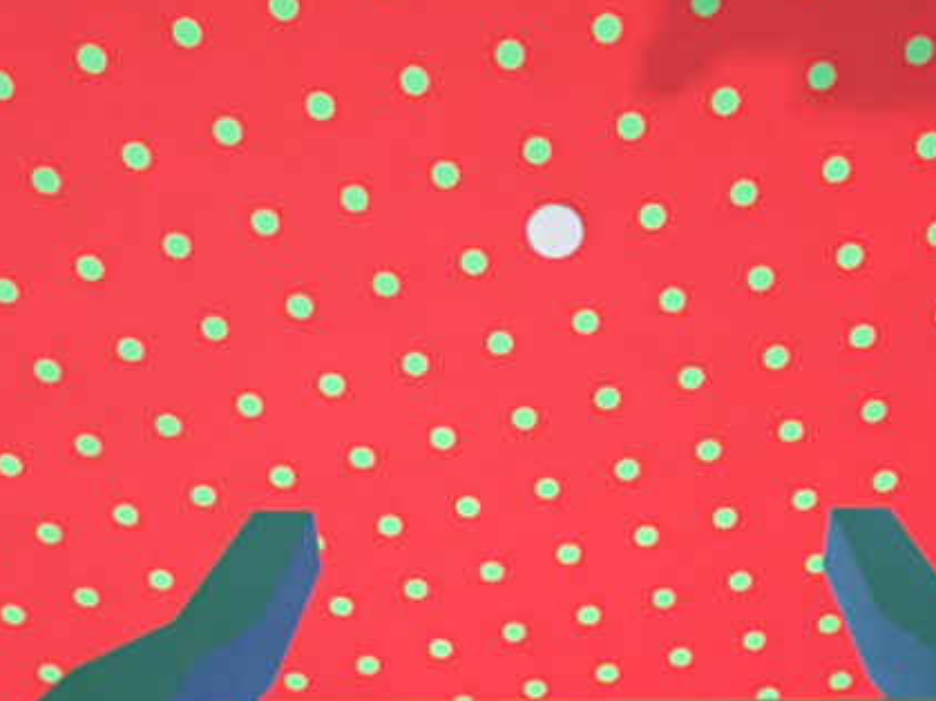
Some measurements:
Q: Say whether the point at x=606, y=619 is less than 130 millimetres from the pincer tips.
A: No
Q: Are the gripper fingertips closer than 270 millimetres to the coin?
A: Yes
Q: Which direction and how far sideways to align the fingertips with the point at x=481, y=313 in mm? Roughly is fine. Use signs: + is left.
A: 34
Q: Is the point at x=749, y=342 still farther away than 400 millimetres along the line the tool tip is pointing?
A: No
Q: Left or right: which way must the jaws travel to line up with the point at x=749, y=342?
A: right
Q: Measured only along the gripper's pointing direction, how far away from the fingertips is the point at x=481, y=313 in mm? Roughly is fine.
A: 156
